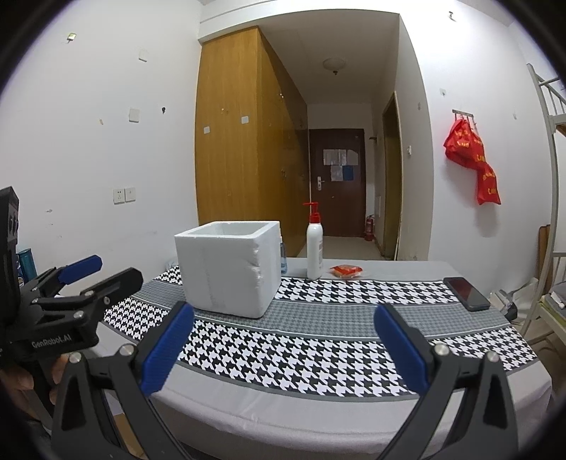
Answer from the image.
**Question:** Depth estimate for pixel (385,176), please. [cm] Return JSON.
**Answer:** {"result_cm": 260.9}

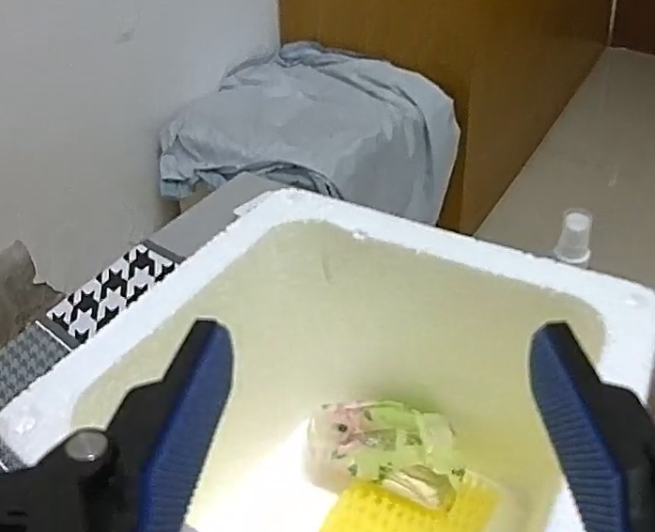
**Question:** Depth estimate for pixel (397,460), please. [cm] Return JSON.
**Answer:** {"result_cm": 26.0}

